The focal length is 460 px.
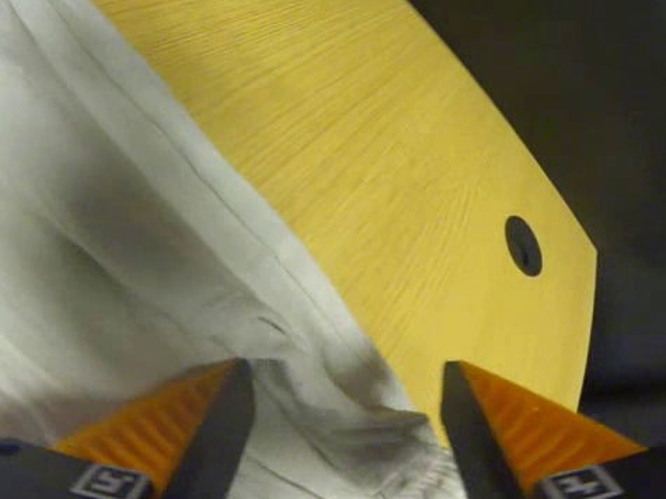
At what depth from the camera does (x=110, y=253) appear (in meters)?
0.13

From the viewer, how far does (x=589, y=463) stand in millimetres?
76

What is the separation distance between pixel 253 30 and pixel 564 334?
323mm

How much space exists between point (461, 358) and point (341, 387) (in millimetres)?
83

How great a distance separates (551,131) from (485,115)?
0.226 ft

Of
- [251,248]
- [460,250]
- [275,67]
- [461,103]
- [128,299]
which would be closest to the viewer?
[128,299]

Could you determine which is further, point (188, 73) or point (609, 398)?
point (609, 398)

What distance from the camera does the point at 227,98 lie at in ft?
0.60

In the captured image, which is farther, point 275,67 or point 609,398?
point 609,398

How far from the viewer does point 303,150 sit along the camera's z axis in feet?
0.66

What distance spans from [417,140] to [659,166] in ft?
0.80

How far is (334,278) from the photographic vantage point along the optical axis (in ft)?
0.61

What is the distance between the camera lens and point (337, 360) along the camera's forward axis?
0.17 m

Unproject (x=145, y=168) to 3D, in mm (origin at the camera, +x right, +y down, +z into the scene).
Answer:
(-64, -29, 141)

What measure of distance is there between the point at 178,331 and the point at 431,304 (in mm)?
128

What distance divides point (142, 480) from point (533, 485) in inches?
2.99

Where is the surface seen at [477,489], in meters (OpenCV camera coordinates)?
(0.035, 0.071, 0.095)

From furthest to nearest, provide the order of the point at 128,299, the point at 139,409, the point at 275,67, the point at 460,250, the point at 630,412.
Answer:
1. the point at 630,412
2. the point at 460,250
3. the point at 275,67
4. the point at 128,299
5. the point at 139,409

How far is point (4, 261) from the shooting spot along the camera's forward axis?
10.8 cm

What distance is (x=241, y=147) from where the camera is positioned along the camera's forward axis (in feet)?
0.59

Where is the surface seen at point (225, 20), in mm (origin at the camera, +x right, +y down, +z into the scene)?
(-57, -131, 197)

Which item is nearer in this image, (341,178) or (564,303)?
(341,178)

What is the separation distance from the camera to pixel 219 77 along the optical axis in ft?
0.60
